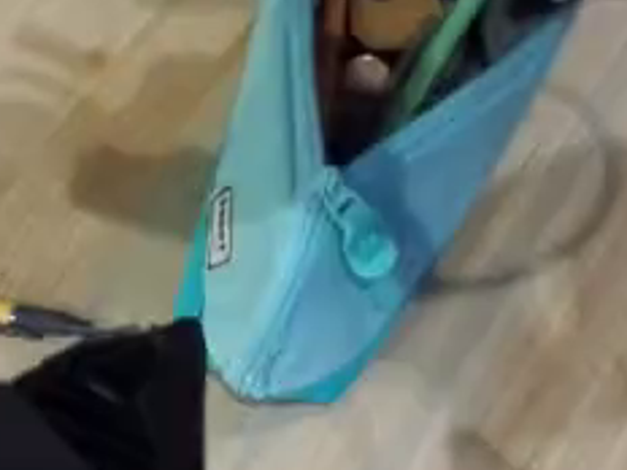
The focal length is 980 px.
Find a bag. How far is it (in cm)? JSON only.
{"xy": [320, 236], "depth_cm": 32.9}
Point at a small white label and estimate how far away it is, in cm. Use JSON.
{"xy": [220, 244], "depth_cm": 38.5}
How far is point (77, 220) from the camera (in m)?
0.43
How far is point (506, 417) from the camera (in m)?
0.41
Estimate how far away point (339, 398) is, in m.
0.41
